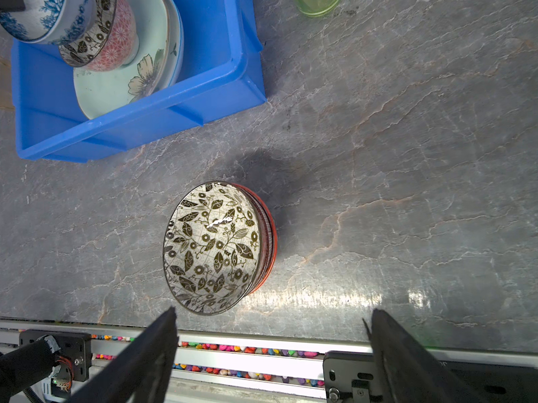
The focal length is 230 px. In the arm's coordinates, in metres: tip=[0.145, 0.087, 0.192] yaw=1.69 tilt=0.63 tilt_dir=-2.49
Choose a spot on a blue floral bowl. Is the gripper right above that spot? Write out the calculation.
Blue floral bowl: pixel (53, 21)
Where the gripper would land: (326, 250)
Offset right in the image ≈ -0.255 m
Offset up in the image ≈ 0.226 m
Image right, in the arm's axes = (cos(yaw), sin(yaw)) = (cos(1.69), sin(1.69)) = (-0.119, 0.993)
Image up, in the arm's axes = (-sin(yaw), cos(yaw)) = (-0.993, -0.119)
Move = offset right × image right + offset up × image up = -0.255 × (-0.119, 0.993) + 0.226 × (-0.993, -0.119) = (-0.194, -0.280) m
New position = tip + move = (0.145, 0.087) + (-0.194, -0.280) = (-0.049, -0.193) m
Length of the move = √((-0.194)² + (-0.280)²) = 0.341 m
Lined up (within 0.02 m)? 0.341 ≥ 0.02, so no
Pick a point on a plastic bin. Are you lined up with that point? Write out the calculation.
Plastic bin: pixel (217, 88)
Where the gripper would land: (326, 250)
Offset right in the image ≈ -0.098 m
Offset up in the image ≈ 0.162 m
Image right, in the arm's axes = (cos(yaw), sin(yaw)) = (cos(1.69), sin(1.69)) = (-0.119, 0.993)
Image up, in the arm's axes = (-sin(yaw), cos(yaw)) = (-0.993, -0.119)
Move = offset right × image right + offset up × image up = -0.098 × (-0.119, 0.993) + 0.162 × (-0.993, -0.119) = (-0.149, -0.117) m
New position = tip + move = (0.145, 0.087) + (-0.149, -0.117) = (-0.004, -0.030) m
Length of the move = √((-0.149)² + (-0.117)²) = 0.189 m
Lined up (within 0.02 m)? 0.189 ≥ 0.02, so no
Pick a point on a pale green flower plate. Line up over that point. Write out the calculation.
Pale green flower plate: pixel (105, 90)
Where the gripper would land: (326, 250)
Offset right in the image ≈ -0.326 m
Offset up in the image ≈ 0.218 m
Image right, in the arm's axes = (cos(yaw), sin(yaw)) = (cos(1.69), sin(1.69)) = (-0.119, 0.993)
Image up, in the arm's axes = (-sin(yaw), cos(yaw)) = (-0.993, -0.119)
Move = offset right × image right + offset up × image up = -0.326 × (-0.119, 0.993) + 0.218 × (-0.993, -0.119) = (-0.178, -0.350) m
New position = tip + move = (0.145, 0.087) + (-0.178, -0.350) = (-0.033, -0.263) m
Length of the move = √((-0.178)² + (-0.350)²) = 0.393 m
Lined up to begin with (within 0.02 m)? 0.393 ≥ 0.02, so no
